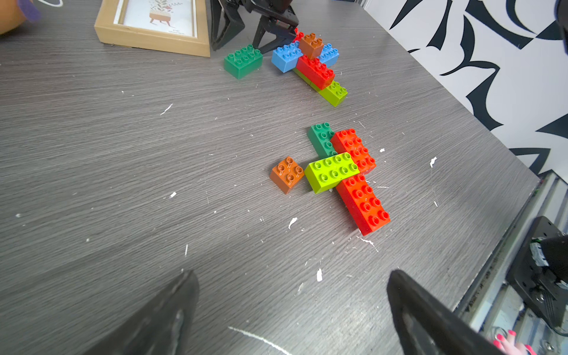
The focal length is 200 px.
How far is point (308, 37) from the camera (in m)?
0.34
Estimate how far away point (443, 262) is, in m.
0.27
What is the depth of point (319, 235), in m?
0.24
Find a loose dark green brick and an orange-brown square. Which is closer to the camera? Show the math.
Loose dark green brick: at (243, 61), depth: about 32.4 cm
Orange-brown square: at (286, 175), depth: about 24.4 cm
Depths: 24.4 < 32.4
Closer: orange-brown square
